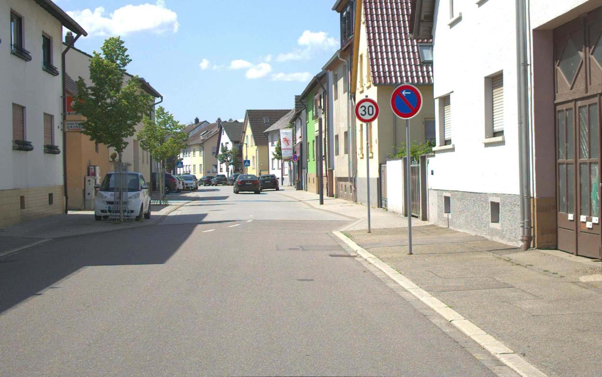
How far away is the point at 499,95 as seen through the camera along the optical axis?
2145cm

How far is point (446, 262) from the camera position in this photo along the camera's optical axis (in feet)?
57.1

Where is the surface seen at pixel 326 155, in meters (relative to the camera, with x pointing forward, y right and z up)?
(73.73, 1.86, 1.95)

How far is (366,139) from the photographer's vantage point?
49030 mm

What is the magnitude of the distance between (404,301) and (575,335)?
3381 millimetres

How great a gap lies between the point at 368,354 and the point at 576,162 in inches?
360

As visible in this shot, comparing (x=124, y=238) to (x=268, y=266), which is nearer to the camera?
(x=268, y=266)

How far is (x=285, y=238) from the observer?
24.8 meters

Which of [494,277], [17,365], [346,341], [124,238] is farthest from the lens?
[124,238]

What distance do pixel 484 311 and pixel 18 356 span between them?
506 centimetres

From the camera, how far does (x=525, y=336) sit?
9750 mm

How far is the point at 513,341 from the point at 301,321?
2.37 m

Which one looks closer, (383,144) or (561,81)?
(561,81)

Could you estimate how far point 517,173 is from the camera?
19618mm

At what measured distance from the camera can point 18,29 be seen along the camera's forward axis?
102ft

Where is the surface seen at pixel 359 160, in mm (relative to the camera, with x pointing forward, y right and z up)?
(49797, 2784, 1111)

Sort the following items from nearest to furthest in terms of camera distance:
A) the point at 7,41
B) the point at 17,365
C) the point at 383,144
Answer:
1. the point at 17,365
2. the point at 7,41
3. the point at 383,144

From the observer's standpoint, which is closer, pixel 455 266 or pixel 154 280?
pixel 154 280

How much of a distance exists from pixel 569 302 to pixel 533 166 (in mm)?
6496

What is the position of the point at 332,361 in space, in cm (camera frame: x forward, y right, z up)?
(852, 27, -139)

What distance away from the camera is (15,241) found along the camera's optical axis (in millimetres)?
24828

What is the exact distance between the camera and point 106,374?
321 inches

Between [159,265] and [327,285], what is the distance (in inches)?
151
